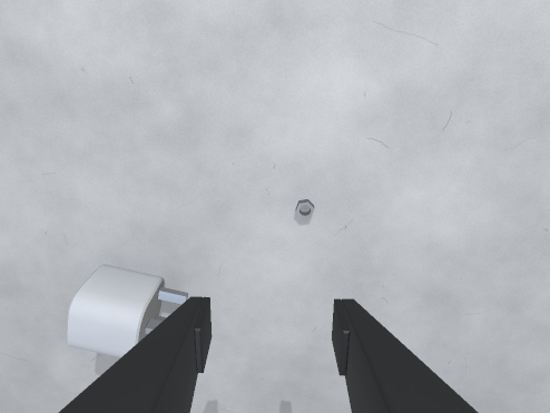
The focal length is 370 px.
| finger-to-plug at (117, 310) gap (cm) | 12 |
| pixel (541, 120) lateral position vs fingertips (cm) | right by 14 |
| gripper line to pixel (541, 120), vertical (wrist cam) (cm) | up by 5 |
